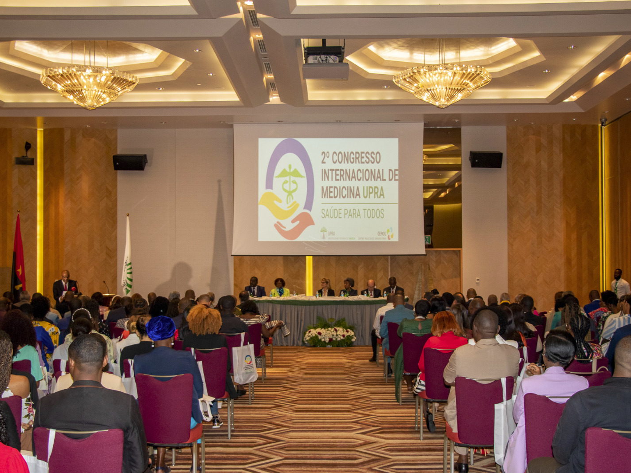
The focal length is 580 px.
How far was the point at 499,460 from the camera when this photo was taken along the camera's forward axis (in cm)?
354

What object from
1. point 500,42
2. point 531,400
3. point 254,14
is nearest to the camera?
point 531,400

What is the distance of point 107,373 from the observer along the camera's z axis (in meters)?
3.43

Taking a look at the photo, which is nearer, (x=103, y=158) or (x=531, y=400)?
(x=531, y=400)

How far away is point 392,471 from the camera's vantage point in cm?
454

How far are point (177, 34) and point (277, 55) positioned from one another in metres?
1.53

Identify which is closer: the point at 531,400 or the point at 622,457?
the point at 622,457

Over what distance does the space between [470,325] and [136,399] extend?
2.89 metres

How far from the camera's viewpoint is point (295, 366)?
9.17 m

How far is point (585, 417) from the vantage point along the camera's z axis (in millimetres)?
2537

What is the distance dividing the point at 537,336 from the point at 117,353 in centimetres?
418

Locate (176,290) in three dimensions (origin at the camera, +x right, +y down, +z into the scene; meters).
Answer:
(-3.34, 1.31, 14.03)

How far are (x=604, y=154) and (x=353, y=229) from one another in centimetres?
646

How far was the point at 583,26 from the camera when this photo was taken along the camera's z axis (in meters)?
7.88

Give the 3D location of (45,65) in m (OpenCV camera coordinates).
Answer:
(-4.83, -3.07, 10.46)

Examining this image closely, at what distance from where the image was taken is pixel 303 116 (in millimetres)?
12593

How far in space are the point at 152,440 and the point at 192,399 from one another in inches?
14.1

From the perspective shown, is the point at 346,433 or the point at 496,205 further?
the point at 496,205

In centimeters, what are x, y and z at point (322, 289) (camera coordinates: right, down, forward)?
(15, 110, 1206)

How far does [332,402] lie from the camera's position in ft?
22.3

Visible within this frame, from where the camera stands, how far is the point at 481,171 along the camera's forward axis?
45.1ft

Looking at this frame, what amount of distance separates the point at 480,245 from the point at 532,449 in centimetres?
1096

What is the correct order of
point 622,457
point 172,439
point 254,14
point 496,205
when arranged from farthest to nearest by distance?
point 496,205, point 254,14, point 172,439, point 622,457
